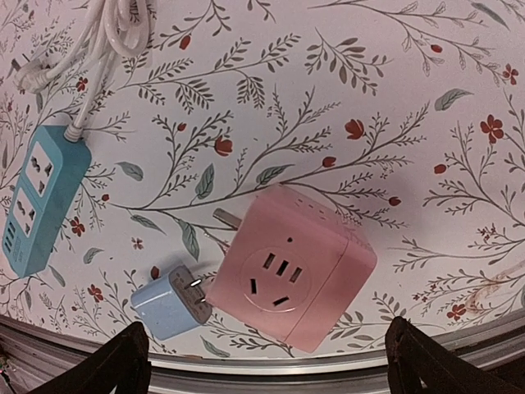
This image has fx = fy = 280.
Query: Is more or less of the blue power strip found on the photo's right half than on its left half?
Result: Less.
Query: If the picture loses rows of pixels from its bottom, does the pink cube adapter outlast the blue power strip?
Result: No.
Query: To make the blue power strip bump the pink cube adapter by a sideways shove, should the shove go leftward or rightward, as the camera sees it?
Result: Rightward.
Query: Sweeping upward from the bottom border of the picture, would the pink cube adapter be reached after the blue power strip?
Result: No.
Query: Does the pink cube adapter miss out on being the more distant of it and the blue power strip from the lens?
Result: Yes.
